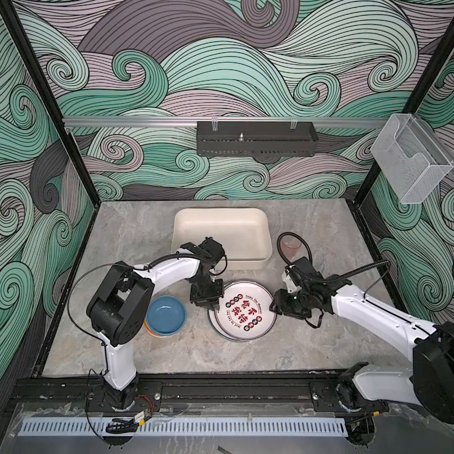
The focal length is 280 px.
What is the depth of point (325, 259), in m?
1.052
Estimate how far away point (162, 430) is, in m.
0.704
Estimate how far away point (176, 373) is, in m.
0.815
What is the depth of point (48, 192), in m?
0.941
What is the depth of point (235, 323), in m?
0.861
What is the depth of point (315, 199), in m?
1.281
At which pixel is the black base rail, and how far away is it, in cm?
(36, 392), 76.2 cm
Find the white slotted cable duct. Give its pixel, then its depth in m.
(239, 426), 0.710 m
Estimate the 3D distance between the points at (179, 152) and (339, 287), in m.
0.785
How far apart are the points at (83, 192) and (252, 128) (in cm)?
75.5
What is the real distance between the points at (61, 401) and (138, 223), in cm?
64.8
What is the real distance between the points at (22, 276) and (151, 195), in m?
0.595
